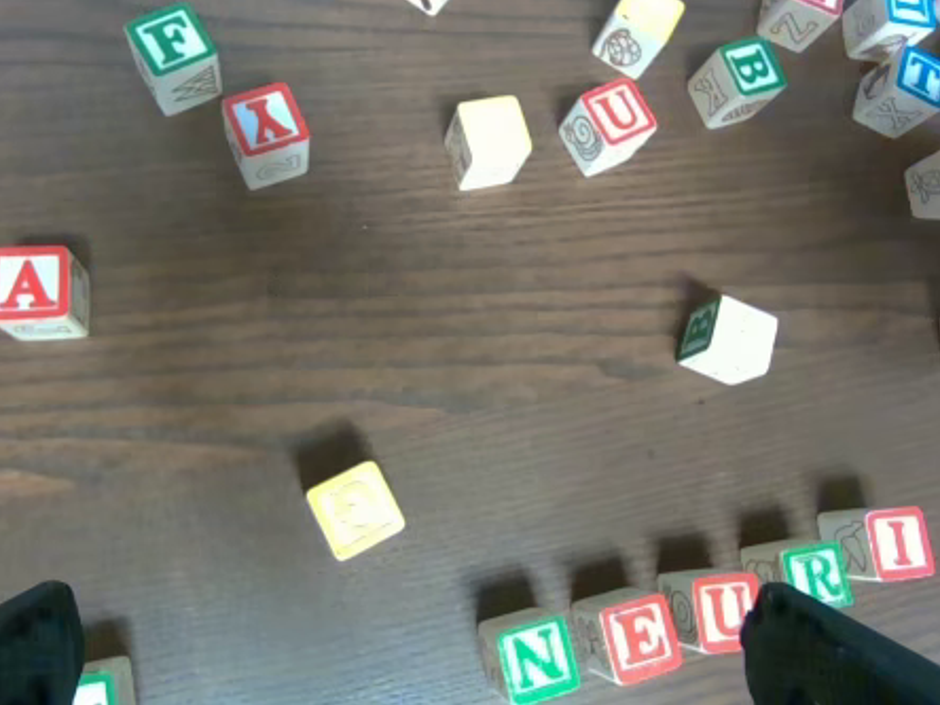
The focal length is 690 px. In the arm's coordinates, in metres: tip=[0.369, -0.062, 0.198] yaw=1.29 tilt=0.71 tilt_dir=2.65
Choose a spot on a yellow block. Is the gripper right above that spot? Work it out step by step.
Yellow block: at (356, 513)
Where the gripper would land: (317, 571)
Offset right in the picture ~ 0.013 m
Offset up in the picture ~ 0.023 m
Picture right, in the arm's axes = (cos(yaw), sin(yaw)) = (cos(1.29), sin(1.29)) = (0.277, 0.961)
Picture up, in the arm's axes = (-sin(yaw), cos(yaw)) = (-0.961, 0.277)
Move = offset right * picture right + offset up * picture up = 0.013 * (0.277, 0.961) + 0.023 * (-0.961, 0.277) = (-0.019, 0.019) m
Target = tip + move = (0.369, -0.062) + (-0.019, 0.019) = (0.350, -0.043) m
Distance to move = sqrt((-0.019)**2 + 0.019**2) = 0.027 m
Lined up (within 0.02 m)? 0.027 >= 0.02, so no
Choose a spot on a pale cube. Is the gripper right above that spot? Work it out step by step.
Pale cube: at (733, 329)
Where the gripper would land: (317, 571)
Offset right in the picture ~ 0.183 m
Offset up in the picture ~ 0.108 m
Picture right, in the arm's axes = (cos(yaw), sin(yaw)) = (cos(1.29), sin(1.29)) = (0.277, 0.961)
Picture up, in the arm's axes = (-sin(yaw), cos(yaw)) = (-0.961, 0.277)
Move = offset right * picture right + offset up * picture up = 0.183 * (0.277, 0.961) + 0.108 * (-0.961, 0.277) = (-0.053, 0.206) m
Target = tip + move = (0.369, -0.062) + (-0.053, 0.206) = (0.316, 0.144) m
Distance to move = sqrt((-0.053)**2 + 0.206**2) = 0.213 m
Lined up (within 0.02 m)? 0.213 >= 0.02, so no
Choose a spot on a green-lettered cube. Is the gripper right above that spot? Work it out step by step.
Green-lettered cube: at (174, 49)
Where the gripper would land: (317, 571)
Offset right in the picture ~ -0.072 m
Offset up in the picture ~ 0.218 m
Picture right, in the arm's axes = (cos(yaw), sin(yaw)) = (cos(1.29), sin(1.29)) = (0.277, 0.961)
Picture up, in the arm's axes = (-sin(yaw), cos(yaw)) = (-0.961, 0.277)
Move = offset right * picture right + offset up * picture up = -0.072 * (0.277, 0.961) + 0.218 * (-0.961, 0.277) = (-0.229, -0.009) m
Target = tip + move = (0.369, -0.062) + (-0.229, -0.009) = (0.140, -0.071) m
Distance to move = sqrt((-0.229)**2 + (-0.009)**2) = 0.229 m
Lined up (within 0.02 m)? 0.229 >= 0.02, so no
